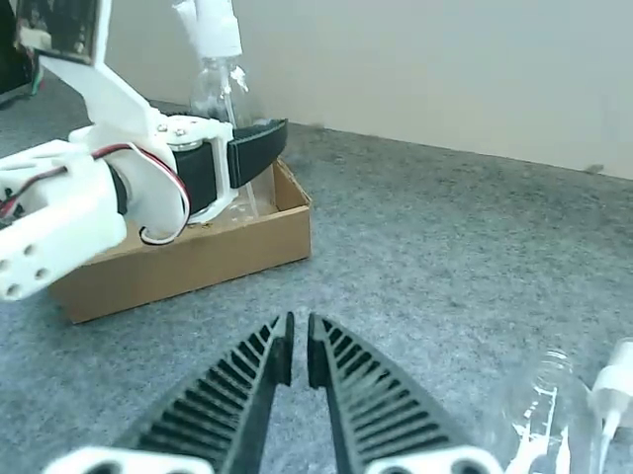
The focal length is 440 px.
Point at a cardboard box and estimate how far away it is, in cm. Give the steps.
Pixel: (133, 276)
Edges: (69, 315), (309, 201)
Span in the image = sqrt((309 - 69)^2 + (315 - 201)^2) = 266 px
Physical span: about 15.4 cm
Depth = focal length * physical span / span in the image = 440 * 15.4 / 266 = 25.5 cm
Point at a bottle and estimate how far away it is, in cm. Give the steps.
Pixel: (541, 429)
Edges: (494, 411), (591, 411)
Span in the image = 591 - 494 = 97 px
Physical span: about 4.6 cm
Depth = focal length * physical span / span in the image = 440 * 4.6 / 97 = 20.9 cm
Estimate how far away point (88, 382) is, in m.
0.229
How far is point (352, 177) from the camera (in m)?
0.393
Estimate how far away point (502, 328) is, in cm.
25.3
